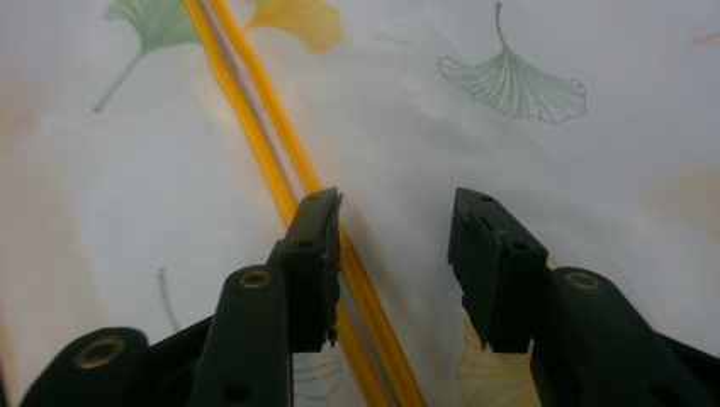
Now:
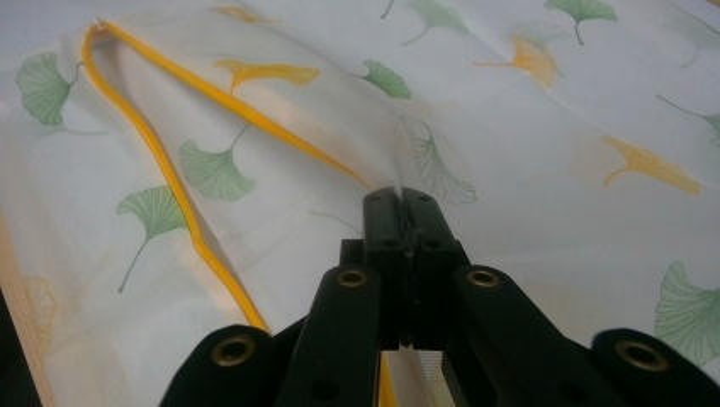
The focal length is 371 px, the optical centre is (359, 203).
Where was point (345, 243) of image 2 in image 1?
on the gripper
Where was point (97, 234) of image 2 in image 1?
[76, 40]
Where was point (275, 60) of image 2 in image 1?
out of view
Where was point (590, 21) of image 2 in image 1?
out of view
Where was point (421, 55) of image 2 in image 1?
out of view
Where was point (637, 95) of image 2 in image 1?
out of view
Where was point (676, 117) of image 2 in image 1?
out of view
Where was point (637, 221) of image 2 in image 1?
out of view
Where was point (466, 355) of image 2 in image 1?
on the gripper
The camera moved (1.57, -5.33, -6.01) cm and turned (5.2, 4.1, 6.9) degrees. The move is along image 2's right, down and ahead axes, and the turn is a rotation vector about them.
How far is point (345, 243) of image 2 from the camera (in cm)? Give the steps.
In image 1: it moves with the camera, so can't triangulate
Depth ≈ 9.4 cm
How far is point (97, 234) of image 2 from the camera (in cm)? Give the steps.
In image 1: (76, 40)
Lens distortion: small
Corrected for the turn = (76, 40) rotated by (-5.2, -4.1, -6.9) degrees = (25, 107)
Parallax in y = 107 - 234 = -127 px
Pixels from centre = 107 - 203 = -96 px
Depth = (focal length × move down - pixels from centre × move ahead) / parallax = (371 × (-5.33) - (-96) × (-6.01)) / (-127) = (-1977.43 - 576.96) / (-127) = -2554.39 / (-127) = 20.1 cm
